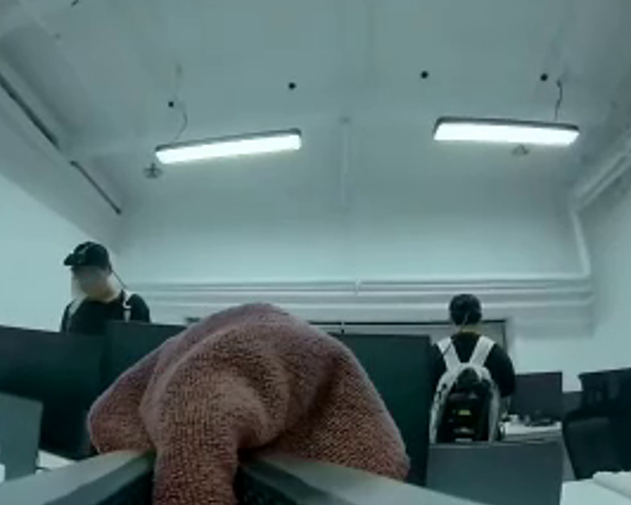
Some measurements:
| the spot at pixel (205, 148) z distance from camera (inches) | 103.4 |
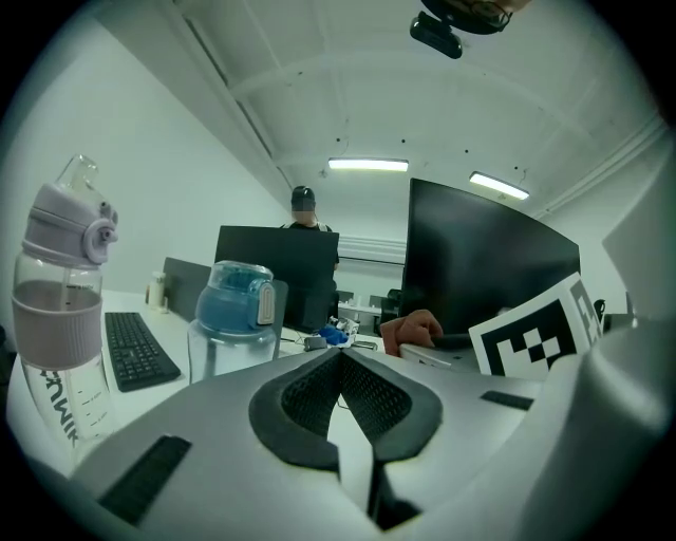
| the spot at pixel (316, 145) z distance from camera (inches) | 94.4 |
